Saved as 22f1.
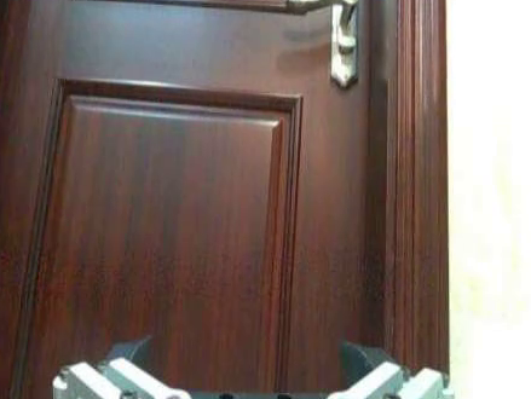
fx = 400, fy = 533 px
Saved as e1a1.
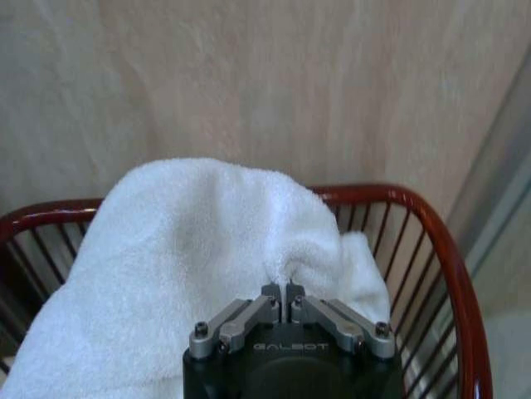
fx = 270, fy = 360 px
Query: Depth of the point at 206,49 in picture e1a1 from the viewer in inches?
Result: 8.2 in
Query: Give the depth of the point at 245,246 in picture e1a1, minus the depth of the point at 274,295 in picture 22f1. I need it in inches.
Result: -16.5 in
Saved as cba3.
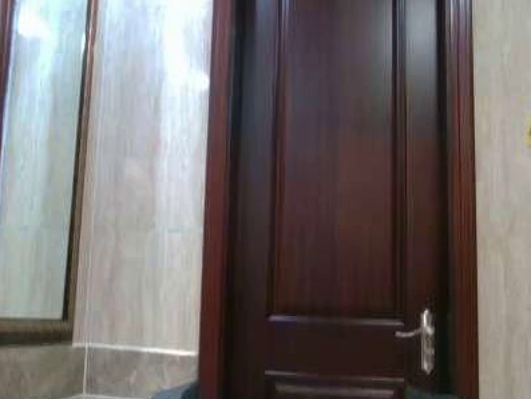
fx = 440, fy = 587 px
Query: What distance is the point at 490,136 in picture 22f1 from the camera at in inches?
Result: 22.7 in
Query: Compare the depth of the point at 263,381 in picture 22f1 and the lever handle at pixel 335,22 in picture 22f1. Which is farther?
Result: the lever handle at pixel 335,22 in picture 22f1
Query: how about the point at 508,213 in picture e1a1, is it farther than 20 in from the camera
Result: no
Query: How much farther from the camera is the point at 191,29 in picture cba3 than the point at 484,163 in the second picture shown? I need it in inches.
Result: 46.5 in
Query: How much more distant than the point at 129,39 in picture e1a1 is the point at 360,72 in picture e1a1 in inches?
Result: 1.5 in
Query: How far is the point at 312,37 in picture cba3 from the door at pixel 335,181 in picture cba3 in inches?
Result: 15.2 in
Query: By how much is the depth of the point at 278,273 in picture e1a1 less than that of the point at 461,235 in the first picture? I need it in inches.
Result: 14.1 in
